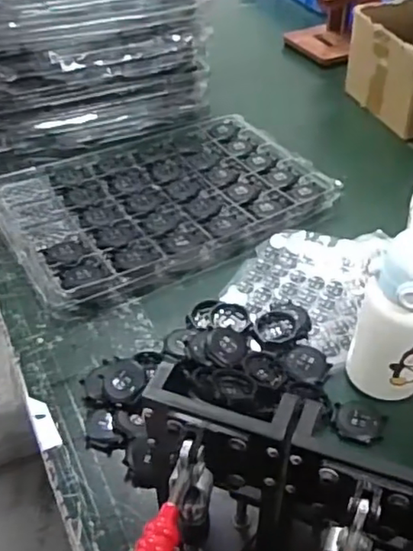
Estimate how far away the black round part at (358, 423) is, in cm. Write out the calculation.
Endpoints: (331, 420), (386, 420)
Physical span ≈ 5.7 cm
Apparent span = 386 - 331 = 55 px
Focal length ≈ 590 px
Depth = focal length * physical span / apparent span = 590 * 5.7 / 55 = 61.1 cm
